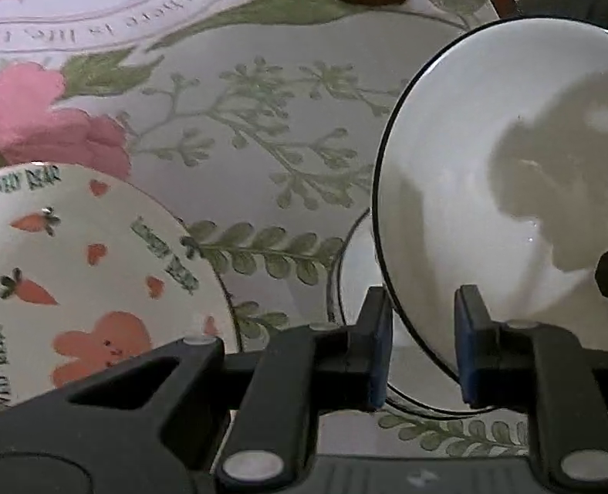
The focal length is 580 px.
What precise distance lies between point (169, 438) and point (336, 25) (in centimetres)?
44.4

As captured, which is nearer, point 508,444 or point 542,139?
point 542,139

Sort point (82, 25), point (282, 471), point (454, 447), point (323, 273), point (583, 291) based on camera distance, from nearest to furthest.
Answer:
point (282, 471)
point (583, 291)
point (454, 447)
point (323, 273)
point (82, 25)

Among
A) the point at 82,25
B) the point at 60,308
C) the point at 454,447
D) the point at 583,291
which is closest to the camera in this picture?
the point at 583,291

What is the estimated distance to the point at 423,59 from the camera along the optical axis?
0.469 metres

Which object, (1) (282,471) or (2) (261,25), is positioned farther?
(2) (261,25)

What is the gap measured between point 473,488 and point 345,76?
0.417 metres

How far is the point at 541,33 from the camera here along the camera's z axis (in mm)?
146

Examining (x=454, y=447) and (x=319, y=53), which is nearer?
(x=454, y=447)

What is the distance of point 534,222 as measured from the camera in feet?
0.559

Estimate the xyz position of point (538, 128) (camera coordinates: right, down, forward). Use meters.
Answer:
(0.073, -0.036, 0.166)

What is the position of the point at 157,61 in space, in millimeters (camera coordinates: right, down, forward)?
(-114, -134, 408)

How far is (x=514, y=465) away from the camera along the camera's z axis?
0.203 feet

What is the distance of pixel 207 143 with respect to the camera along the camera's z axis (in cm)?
38.8

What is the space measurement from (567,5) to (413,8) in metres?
0.223

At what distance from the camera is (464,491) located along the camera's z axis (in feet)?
0.194

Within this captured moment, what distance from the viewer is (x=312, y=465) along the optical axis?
6.6cm

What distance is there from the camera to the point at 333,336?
103mm

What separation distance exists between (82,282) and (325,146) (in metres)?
0.198

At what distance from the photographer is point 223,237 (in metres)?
0.362

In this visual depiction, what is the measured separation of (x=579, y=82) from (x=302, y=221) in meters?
0.240

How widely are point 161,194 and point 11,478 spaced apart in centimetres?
31.4

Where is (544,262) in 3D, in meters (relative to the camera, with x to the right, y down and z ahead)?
(0.074, 0.006, 0.168)
